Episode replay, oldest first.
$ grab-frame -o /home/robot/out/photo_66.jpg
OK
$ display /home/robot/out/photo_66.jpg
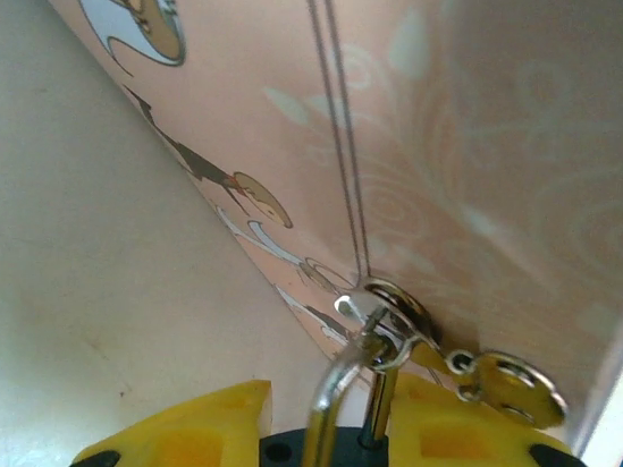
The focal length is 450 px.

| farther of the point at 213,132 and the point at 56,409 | point at 56,409 |
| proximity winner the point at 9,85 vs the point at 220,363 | point at 9,85 |
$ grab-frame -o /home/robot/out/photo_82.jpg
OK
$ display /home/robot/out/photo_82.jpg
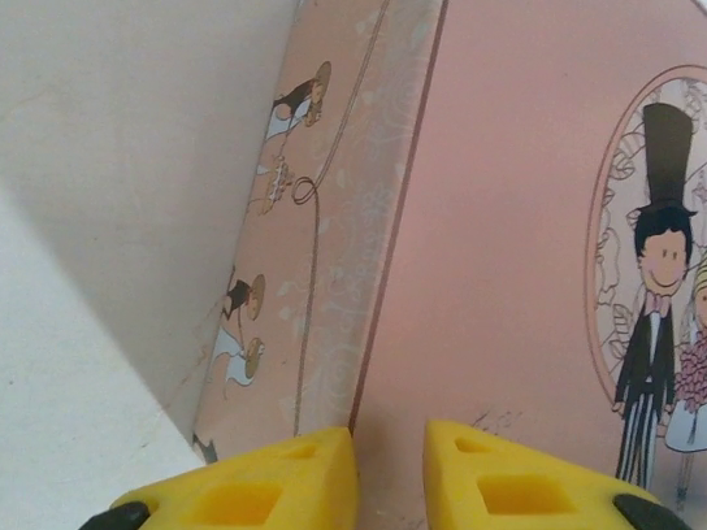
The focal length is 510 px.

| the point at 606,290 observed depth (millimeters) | 134 |
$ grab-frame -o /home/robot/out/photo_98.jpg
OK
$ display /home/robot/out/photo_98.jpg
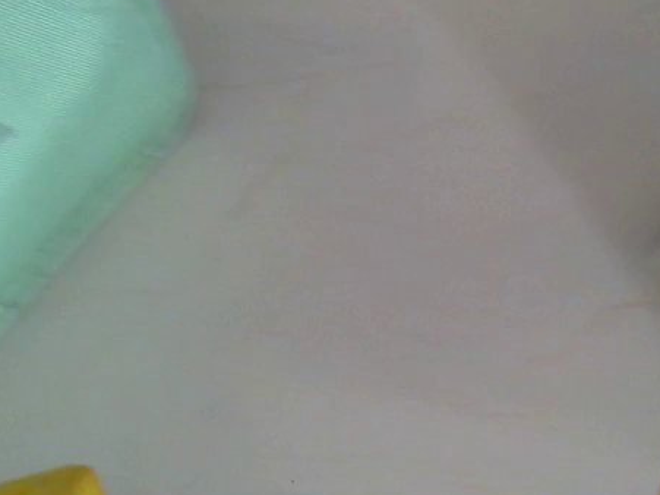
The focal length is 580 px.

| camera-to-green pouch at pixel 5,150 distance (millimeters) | 294 |
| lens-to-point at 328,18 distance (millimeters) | 416 |
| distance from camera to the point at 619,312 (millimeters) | 270 |
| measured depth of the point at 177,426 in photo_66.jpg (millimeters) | 71 |
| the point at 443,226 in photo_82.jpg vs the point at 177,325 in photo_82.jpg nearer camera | point at 443,226 in photo_82.jpg |
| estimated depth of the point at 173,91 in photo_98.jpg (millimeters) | 364 |
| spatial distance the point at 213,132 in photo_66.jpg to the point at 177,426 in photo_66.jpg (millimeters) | 47 |
